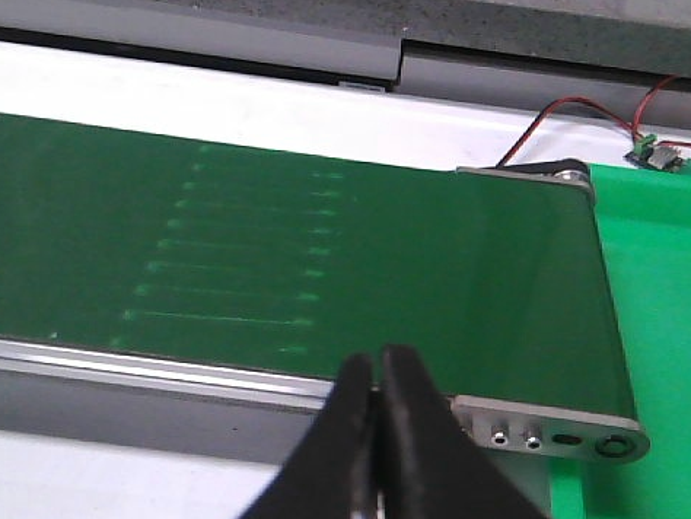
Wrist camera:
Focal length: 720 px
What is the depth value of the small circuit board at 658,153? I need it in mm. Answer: 519
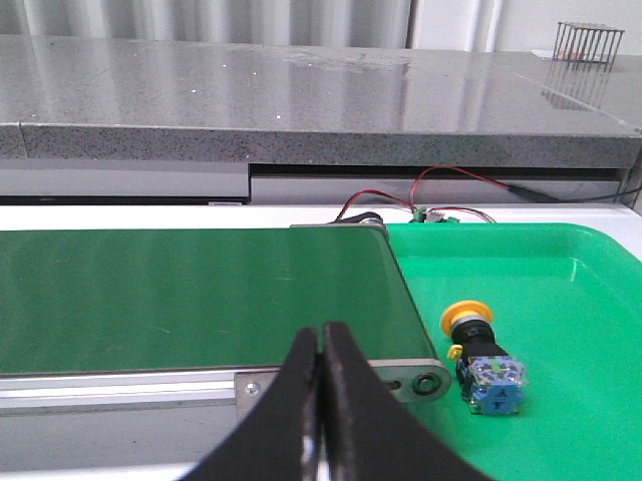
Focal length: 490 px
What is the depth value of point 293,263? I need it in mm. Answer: 347
